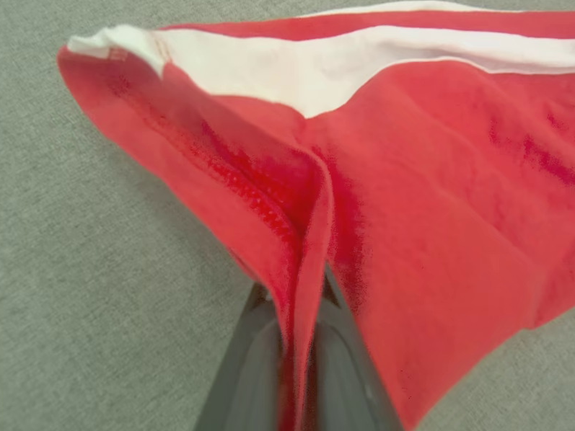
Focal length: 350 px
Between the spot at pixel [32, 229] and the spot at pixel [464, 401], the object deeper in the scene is the spot at pixel [464, 401].
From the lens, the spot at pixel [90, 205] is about 13.3 centimetres away.
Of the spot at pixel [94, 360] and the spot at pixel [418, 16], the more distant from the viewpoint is the spot at pixel [418, 16].
